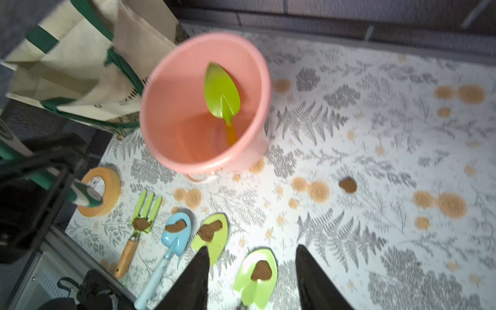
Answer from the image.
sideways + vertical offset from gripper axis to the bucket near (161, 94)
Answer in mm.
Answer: To center the bucket near (161, 94) on the tool axis, the gripper moves 163 mm left and 41 mm up.
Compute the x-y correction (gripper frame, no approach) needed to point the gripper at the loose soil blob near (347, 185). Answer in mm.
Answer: To center the loose soil blob near (347, 185) on the tool axis, the gripper moves 191 mm right and 115 mm down.
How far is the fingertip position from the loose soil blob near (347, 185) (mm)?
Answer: Around 316 mm to the loose soil blob near (347, 185).
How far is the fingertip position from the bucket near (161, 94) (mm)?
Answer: Around 312 mm to the bucket near (161, 94).
